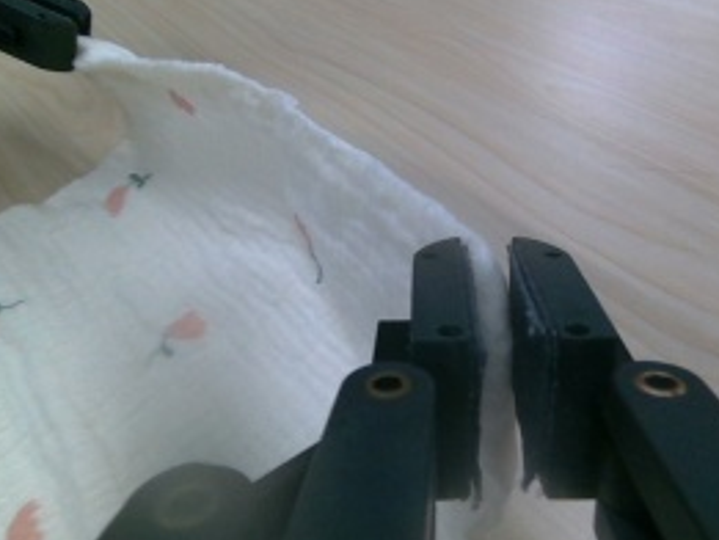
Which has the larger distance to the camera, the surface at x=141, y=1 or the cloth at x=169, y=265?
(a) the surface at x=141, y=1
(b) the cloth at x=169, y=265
a
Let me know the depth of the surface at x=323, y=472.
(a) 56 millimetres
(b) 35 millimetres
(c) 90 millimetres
a
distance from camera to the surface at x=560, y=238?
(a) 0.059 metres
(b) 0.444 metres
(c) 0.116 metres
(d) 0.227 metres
d
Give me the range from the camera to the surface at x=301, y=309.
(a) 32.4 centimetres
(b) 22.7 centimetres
b
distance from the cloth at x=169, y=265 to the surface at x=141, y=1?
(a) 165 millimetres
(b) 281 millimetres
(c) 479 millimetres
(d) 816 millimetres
b
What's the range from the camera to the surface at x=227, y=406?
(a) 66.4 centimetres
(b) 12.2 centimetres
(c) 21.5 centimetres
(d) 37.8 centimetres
c
